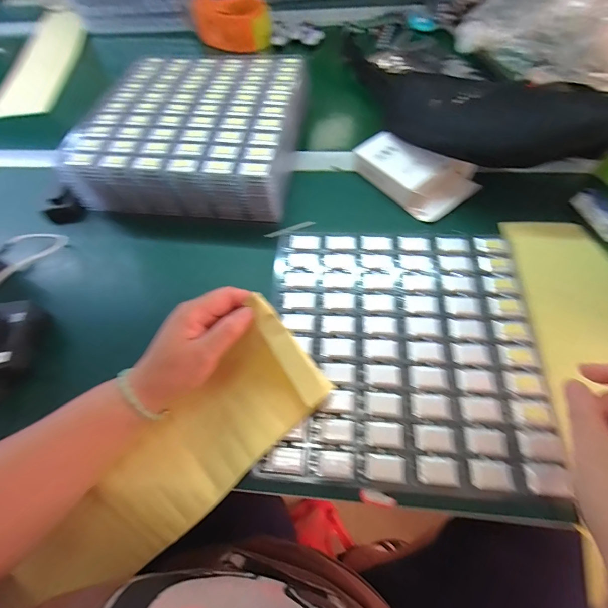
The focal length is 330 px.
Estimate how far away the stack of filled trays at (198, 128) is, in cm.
45.6
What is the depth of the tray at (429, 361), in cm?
32.7
